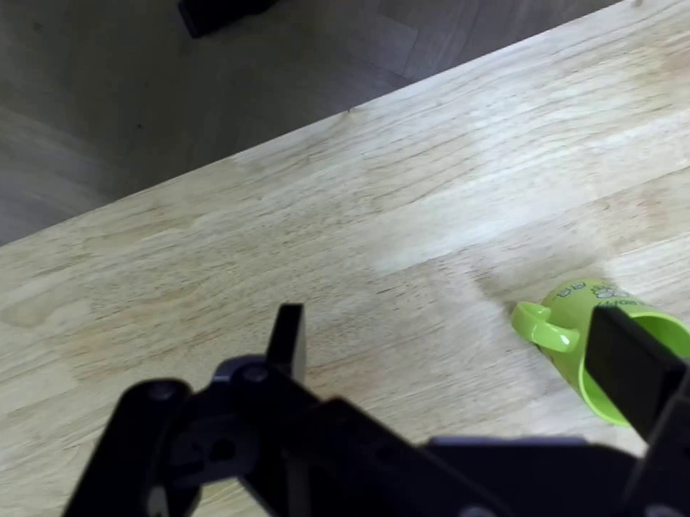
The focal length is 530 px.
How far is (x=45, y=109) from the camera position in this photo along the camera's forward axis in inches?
43.07

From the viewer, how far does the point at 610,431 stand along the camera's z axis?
47.6 centimetres

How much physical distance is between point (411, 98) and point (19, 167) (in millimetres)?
1027

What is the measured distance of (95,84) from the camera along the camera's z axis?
108.0cm

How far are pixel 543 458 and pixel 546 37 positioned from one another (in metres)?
0.391

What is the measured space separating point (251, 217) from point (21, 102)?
92.4 centimetres

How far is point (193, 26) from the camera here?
1.023 meters

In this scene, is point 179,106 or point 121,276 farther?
point 179,106

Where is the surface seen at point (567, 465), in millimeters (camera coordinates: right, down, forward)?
(38, 36, 90)

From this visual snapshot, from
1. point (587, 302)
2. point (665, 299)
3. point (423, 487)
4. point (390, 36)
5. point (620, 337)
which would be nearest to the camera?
point (423, 487)

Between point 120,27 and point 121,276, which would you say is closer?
point 121,276

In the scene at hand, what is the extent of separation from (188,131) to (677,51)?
0.909 meters

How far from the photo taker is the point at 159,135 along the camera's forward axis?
43.31 inches

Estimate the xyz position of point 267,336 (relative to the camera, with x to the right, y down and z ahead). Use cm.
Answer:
(-6.8, 6.8, 45.9)

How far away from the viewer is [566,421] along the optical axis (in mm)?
473

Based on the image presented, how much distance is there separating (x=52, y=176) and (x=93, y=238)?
0.811 m

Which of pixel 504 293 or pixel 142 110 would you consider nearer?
pixel 504 293

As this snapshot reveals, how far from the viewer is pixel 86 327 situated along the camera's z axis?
0.460 metres

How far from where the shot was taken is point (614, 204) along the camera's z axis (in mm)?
430

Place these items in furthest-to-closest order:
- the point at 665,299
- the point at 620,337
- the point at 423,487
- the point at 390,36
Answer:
the point at 390,36 → the point at 665,299 → the point at 620,337 → the point at 423,487

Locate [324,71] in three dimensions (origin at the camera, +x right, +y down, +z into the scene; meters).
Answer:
(-0.041, -0.377, 1.064)

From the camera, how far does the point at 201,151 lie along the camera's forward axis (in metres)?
1.105

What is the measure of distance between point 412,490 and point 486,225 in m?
0.381
